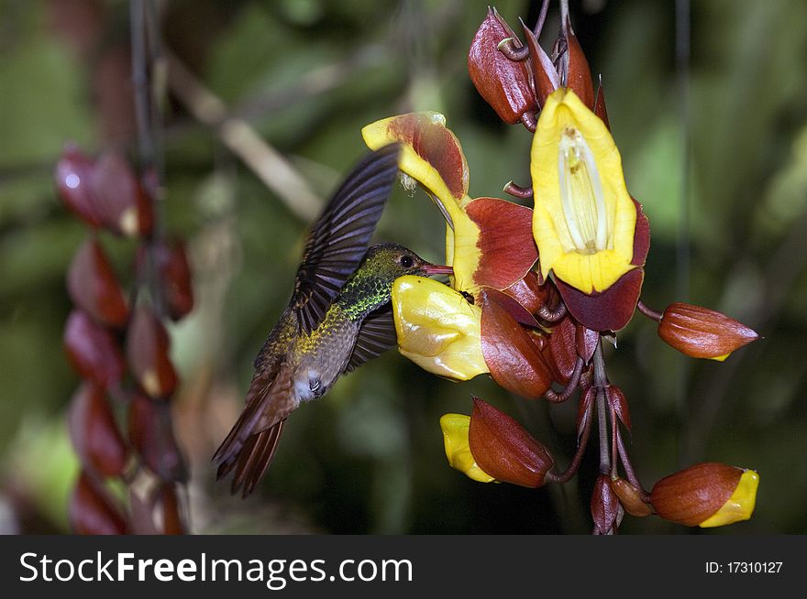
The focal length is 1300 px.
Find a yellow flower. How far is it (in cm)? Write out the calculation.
Position in the image: (580, 196)
Opposite edges: (561, 88), (596, 291)
Apparent span = √((596 - 561)² + (291 - 88)²) = 206 px
Actual span ≈ 4.4 cm
Distance from the camera = focal length × actual span / apparent span = 1300 × 4.4 / 206 = 27.8 cm
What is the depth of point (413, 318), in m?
0.290
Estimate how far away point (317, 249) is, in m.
0.273
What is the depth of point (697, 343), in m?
0.290
